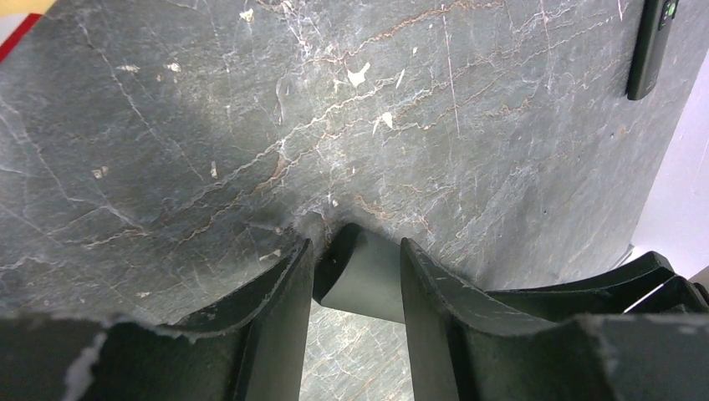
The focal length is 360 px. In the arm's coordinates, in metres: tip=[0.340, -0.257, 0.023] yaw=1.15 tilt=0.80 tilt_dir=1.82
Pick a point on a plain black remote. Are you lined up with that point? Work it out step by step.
Plain black remote: at (648, 73)
Going straight down, the gripper lands at: (346, 240)
Gap right in the picture ≈ 0.327 m
Gap up in the picture ≈ 0.050 m
Picture right, in the arm's axes = (cos(yaw), sin(yaw)) = (cos(1.15), sin(1.15)) = (0.408, 0.913)
Picture up, in the arm's axes = (-sin(yaw), cos(yaw)) = (-0.913, 0.408)
Move = gap right × picture right + gap up × picture up = 0.327 × (0.408, 0.913) + 0.050 × (-0.913, 0.408) = (0.088, 0.319) m
Target = tip + move = (0.340, -0.257) + (0.088, 0.319) = (0.428, 0.062) m
Length of the move = √(0.088² + 0.319²) = 0.331 m
Lined up (within 0.02 m)? 0.331 ≥ 0.02, so no
